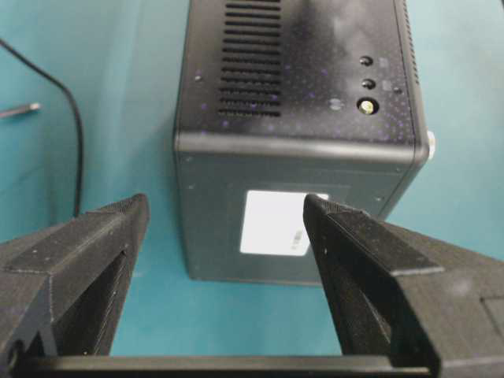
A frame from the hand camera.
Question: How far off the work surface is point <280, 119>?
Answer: 199 mm

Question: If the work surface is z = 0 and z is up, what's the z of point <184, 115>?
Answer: 200 mm

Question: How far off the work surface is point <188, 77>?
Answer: 201 mm

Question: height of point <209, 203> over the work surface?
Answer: 141 mm

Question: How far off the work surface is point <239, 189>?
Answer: 158 mm

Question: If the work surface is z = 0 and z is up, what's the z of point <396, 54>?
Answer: 202 mm

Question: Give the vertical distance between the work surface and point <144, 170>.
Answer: 0 mm

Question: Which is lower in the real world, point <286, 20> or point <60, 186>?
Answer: Point <60, 186>

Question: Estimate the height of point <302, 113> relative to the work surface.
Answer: 200 mm

